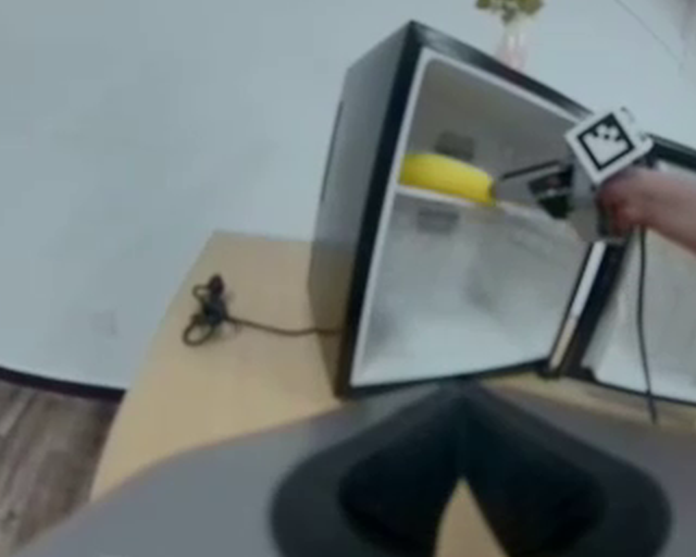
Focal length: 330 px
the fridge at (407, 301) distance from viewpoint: 0.65 metres
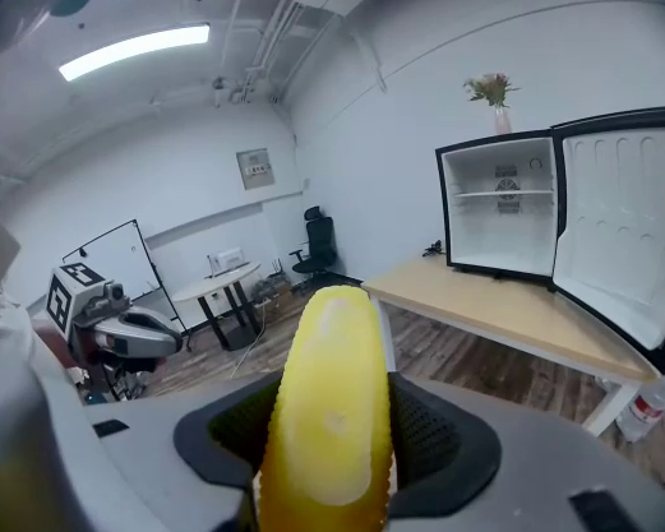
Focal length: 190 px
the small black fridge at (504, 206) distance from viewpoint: 0.61 metres
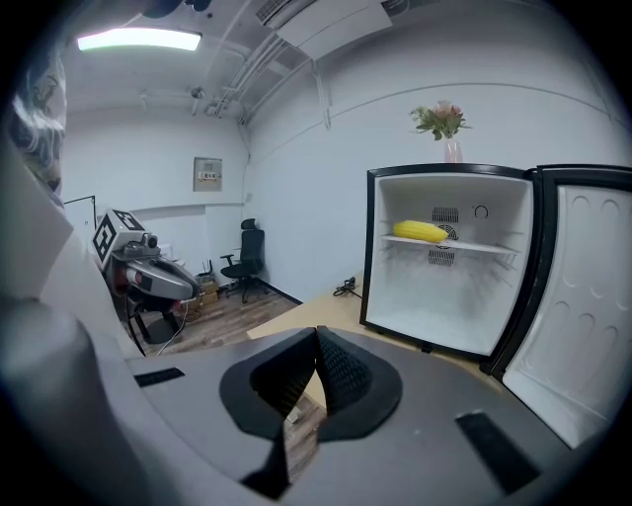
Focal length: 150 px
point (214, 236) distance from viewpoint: 2.13 metres
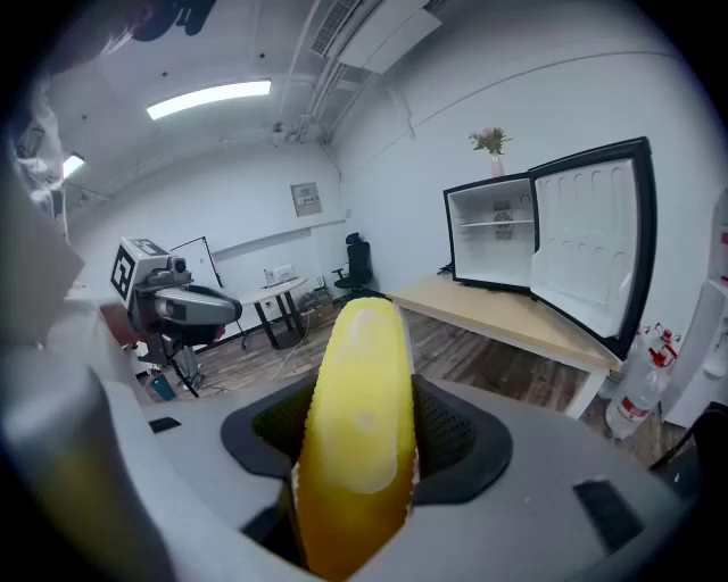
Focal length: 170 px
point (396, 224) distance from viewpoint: 2.10 metres
